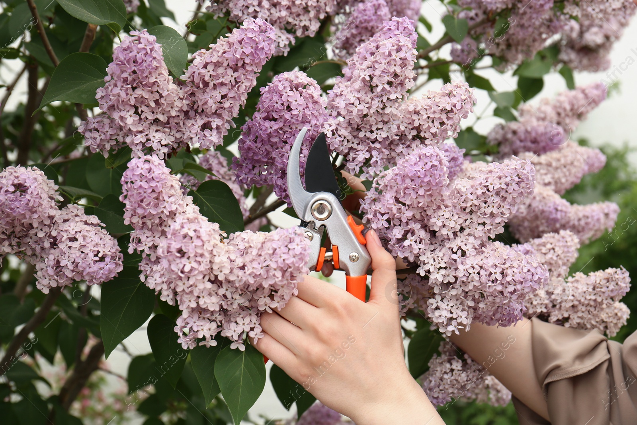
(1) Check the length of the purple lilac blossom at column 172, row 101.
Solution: Approx. 13.9 centimeters
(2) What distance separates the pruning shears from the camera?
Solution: Approx. 50.4 centimeters
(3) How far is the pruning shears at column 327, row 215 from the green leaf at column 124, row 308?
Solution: Approx. 15.6 centimeters
